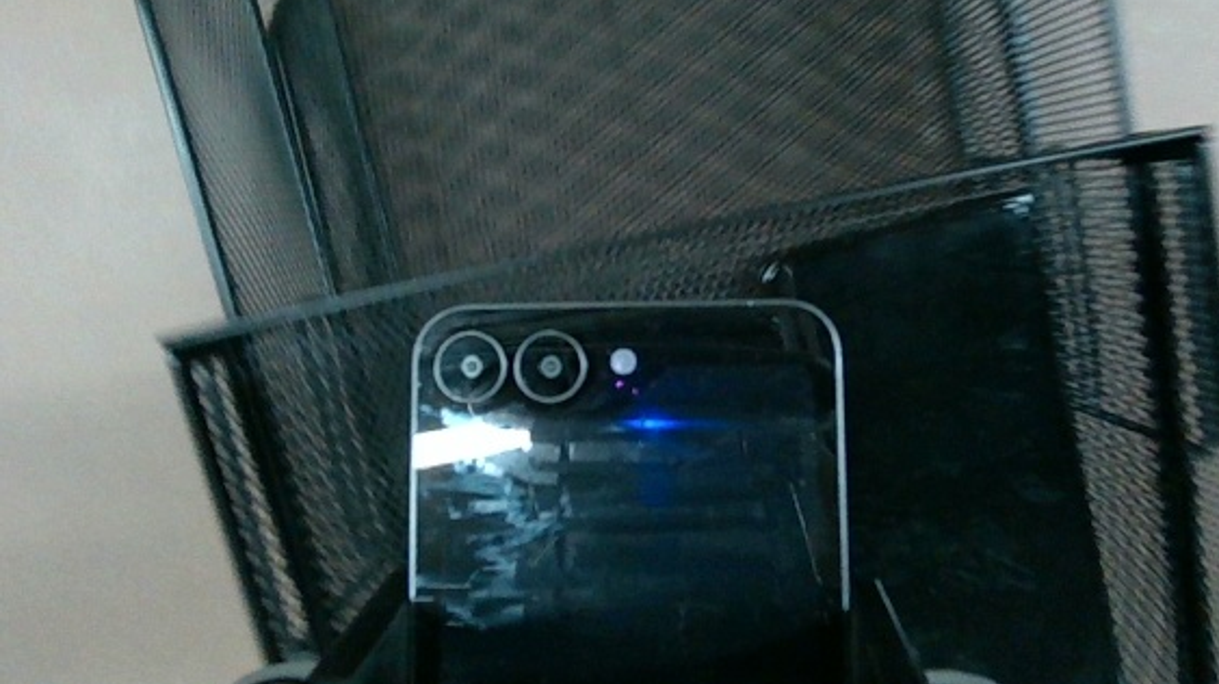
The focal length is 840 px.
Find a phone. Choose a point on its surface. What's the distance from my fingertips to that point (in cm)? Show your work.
Where the fingertips would meet: pixel (643, 609), depth: about 16.4 cm
Phone: pixel (633, 587), depth: about 13.8 cm
Ahead = object depth - fingertip depth = 13.8 - 16.4 = -2.6 cm
Right of the fingertips: about 0.0 cm
Down from the fingertips: about -1.3 cm
Total distance = sqrt(ahead^2 + right^2 + down^2) = sqrt((-2.6)^2 + 0.0^2 + (-1.3)^2) = 2.9 cm
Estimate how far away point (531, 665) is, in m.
0.135
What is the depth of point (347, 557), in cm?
24.7
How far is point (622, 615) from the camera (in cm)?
13.7
